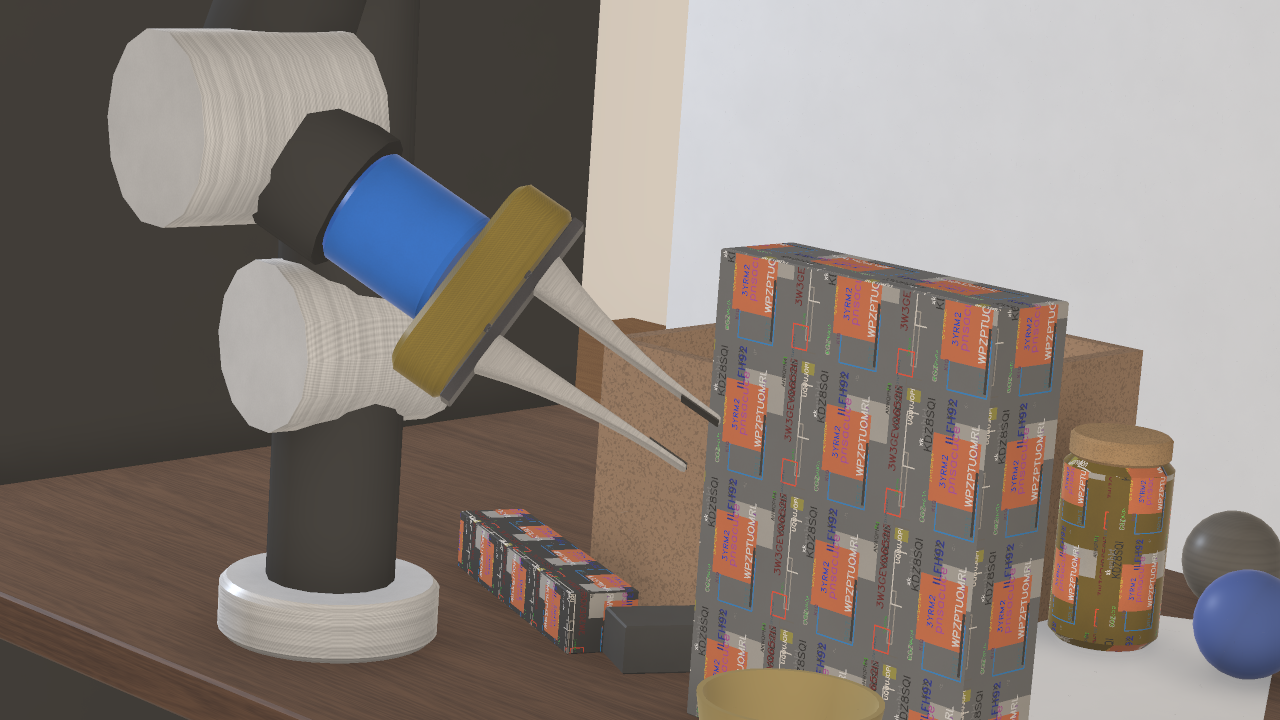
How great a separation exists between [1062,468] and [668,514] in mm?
261

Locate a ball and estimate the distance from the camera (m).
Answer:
[1240, 624], 1.764 m

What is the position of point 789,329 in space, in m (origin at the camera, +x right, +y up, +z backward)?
(0.080, 0.016, -1.573)

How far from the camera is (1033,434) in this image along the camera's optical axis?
4.948 ft

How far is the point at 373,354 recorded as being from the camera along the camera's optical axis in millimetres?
1685

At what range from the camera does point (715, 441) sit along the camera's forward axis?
1.620 m

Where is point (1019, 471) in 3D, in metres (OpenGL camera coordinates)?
(0.194, -0.057, -1.506)

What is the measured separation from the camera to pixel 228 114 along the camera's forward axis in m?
1.446

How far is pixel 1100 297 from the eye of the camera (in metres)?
2.237

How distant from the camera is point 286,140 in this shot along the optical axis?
4.810ft

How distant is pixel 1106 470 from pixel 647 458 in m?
0.283

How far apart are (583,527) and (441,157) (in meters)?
0.389

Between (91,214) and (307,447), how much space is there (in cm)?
44.1

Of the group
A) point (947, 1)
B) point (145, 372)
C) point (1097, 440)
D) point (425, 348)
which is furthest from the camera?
point (947, 1)

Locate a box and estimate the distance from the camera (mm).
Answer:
[877, 480], 1537 mm

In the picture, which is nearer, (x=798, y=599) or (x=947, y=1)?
(x=798, y=599)

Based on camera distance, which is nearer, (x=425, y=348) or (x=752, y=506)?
(x=425, y=348)

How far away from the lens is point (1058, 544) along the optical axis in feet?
6.060

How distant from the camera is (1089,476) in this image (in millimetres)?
1818
